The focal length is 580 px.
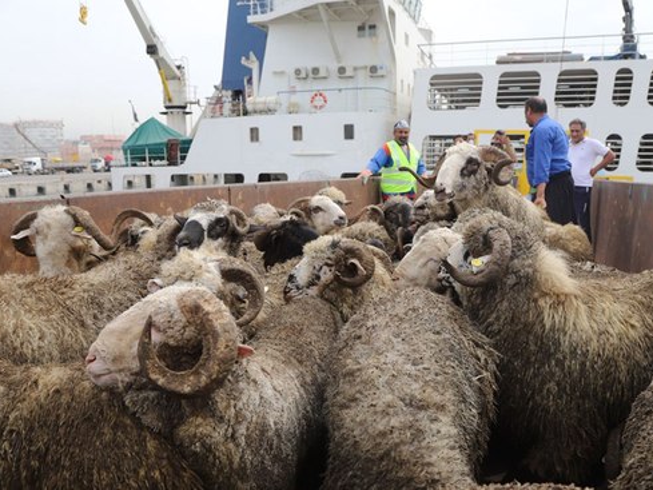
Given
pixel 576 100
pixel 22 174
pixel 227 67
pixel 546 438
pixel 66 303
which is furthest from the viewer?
pixel 22 174

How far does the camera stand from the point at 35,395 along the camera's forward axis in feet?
8.40

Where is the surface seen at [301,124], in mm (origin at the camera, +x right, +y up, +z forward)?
(-736, 3505, 16971)

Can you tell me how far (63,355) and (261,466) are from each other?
1.58 m

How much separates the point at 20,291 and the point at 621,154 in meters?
14.7

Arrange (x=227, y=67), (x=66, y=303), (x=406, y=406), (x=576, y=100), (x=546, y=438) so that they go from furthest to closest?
(x=227, y=67) → (x=576, y=100) → (x=66, y=303) → (x=546, y=438) → (x=406, y=406)

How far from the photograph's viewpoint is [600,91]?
14693 mm

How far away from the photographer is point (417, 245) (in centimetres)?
416

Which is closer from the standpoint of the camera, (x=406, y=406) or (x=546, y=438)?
(x=406, y=406)

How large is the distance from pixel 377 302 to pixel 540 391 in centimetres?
103

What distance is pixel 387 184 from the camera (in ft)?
27.6

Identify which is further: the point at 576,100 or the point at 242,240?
the point at 576,100

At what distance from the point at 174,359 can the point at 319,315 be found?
158cm

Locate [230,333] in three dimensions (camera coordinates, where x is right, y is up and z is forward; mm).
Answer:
(-387, -355, 2350)

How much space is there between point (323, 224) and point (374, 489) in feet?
15.3

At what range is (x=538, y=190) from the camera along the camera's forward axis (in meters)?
6.07

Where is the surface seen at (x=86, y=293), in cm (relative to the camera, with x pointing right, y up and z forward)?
(-156, -31, 382)

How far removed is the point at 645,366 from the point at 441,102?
14124mm

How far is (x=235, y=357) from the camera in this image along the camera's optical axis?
235 cm

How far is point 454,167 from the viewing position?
5.66m

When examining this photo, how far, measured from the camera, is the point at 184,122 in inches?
1024

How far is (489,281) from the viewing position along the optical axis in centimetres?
331

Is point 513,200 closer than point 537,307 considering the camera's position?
No
